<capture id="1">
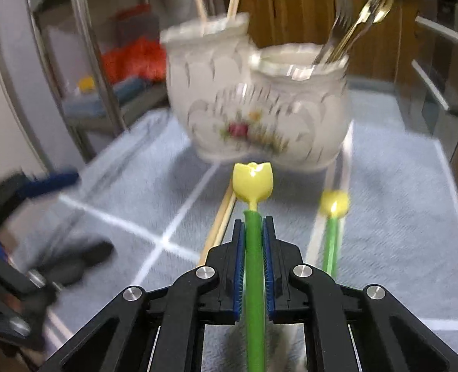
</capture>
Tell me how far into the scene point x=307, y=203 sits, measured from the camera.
19 cm.
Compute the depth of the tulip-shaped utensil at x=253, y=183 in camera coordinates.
12 cm.
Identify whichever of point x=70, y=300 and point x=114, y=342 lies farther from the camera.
Point x=70, y=300.
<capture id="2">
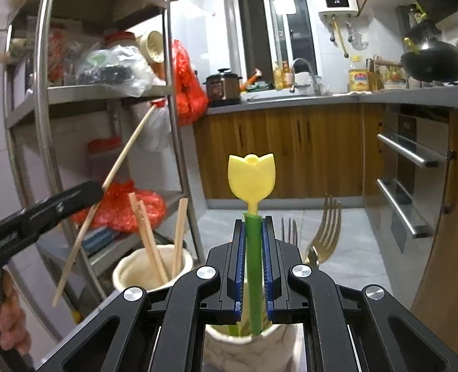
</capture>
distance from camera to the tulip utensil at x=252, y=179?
12 cm.
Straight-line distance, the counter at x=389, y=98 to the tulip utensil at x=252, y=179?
86 cm.
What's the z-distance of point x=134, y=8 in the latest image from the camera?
69 cm.
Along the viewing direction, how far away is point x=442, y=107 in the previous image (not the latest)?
44 cm.
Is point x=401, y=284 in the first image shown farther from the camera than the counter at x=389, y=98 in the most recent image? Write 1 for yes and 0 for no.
0
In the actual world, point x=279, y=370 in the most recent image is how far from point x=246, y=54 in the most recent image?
238 cm.
